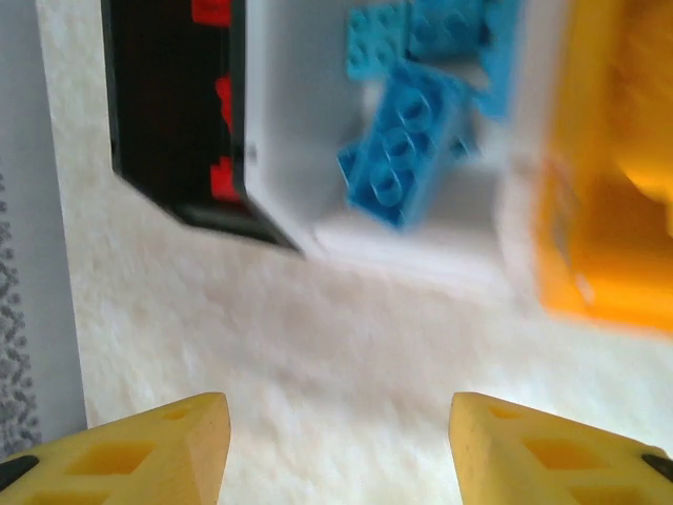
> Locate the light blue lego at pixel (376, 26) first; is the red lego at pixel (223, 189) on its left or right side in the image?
left
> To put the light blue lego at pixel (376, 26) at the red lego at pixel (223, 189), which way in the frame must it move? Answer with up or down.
down
